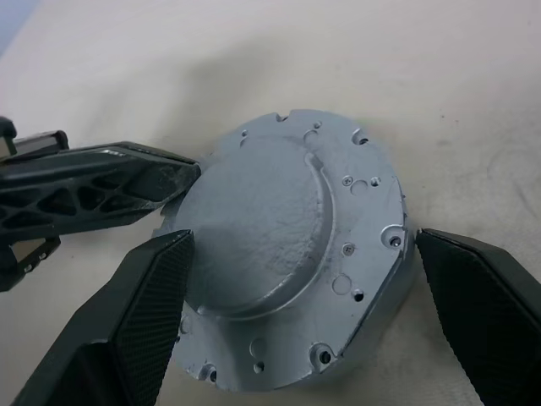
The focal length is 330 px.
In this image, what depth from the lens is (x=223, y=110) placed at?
184 mm

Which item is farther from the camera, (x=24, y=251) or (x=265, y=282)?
(x=24, y=251)

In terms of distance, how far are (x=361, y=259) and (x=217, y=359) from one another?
0.048 metres

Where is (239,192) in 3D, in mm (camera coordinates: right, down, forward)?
(-8, -3, 107)

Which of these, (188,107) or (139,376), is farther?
(188,107)

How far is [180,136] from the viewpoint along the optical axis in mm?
195

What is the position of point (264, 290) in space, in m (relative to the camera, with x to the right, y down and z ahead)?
(-0.001, 0.023, 0.088)

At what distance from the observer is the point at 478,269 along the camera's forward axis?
0.231ft

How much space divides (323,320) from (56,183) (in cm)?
9.1

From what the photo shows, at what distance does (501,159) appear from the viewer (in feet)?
0.348

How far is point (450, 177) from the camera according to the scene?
0.366ft

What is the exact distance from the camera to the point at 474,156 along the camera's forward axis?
0.110m

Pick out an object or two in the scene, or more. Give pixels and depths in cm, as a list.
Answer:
- lid (291, 246): 8.9 cm

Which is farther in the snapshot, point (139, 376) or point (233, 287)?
point (233, 287)

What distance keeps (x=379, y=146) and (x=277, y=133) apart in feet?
0.124

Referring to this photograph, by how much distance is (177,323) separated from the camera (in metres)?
0.083

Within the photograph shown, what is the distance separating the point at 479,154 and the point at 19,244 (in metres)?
0.165

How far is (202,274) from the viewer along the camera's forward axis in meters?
0.109
